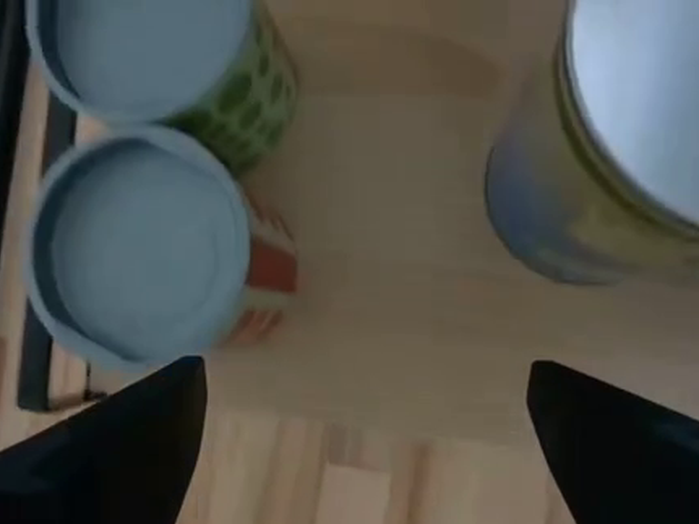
What lateral correction lines the TCP up with the round grey-topped metal can seen at column 668, row 171? Measure in cm. Use signs: + is right. Answer: 4.3
